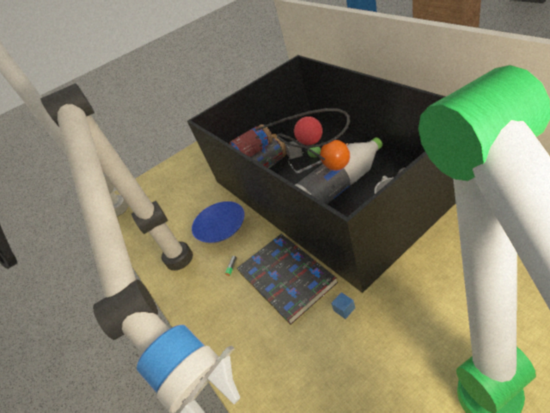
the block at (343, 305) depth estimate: 0.77 metres.
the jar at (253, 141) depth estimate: 1.08 metres.
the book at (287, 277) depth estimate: 0.87 metres.
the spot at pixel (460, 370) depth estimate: 0.56 metres.
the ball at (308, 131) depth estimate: 0.92 metres.
